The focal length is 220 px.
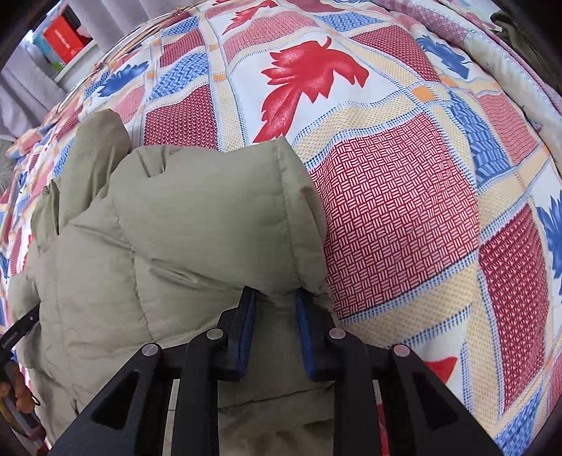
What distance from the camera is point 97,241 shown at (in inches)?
4.37

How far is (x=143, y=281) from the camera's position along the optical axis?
10.6 cm

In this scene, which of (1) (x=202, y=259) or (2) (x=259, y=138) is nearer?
(1) (x=202, y=259)

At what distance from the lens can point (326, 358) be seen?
0.068 meters

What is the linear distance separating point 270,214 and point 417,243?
0.076 m

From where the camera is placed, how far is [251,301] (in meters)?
0.097

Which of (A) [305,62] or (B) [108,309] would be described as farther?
(A) [305,62]

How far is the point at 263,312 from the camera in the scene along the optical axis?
0.346ft

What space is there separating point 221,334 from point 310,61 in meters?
0.230

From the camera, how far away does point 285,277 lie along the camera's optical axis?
10.0 centimetres

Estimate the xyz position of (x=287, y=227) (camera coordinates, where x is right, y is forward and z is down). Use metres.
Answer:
(0.005, 0.092, -0.005)

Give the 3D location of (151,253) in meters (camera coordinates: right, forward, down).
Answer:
(-0.069, 0.107, 0.007)

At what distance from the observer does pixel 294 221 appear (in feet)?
0.297

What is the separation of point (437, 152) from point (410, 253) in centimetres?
7.0

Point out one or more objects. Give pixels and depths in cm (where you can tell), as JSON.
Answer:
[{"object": "red box", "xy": [63, 38]}, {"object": "dark green garment", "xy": [509, 25]}, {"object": "jacket", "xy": [183, 224], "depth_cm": 9.9}]

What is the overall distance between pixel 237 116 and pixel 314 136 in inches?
3.53

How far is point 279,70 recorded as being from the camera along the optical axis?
167 mm

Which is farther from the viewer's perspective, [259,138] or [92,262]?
[259,138]
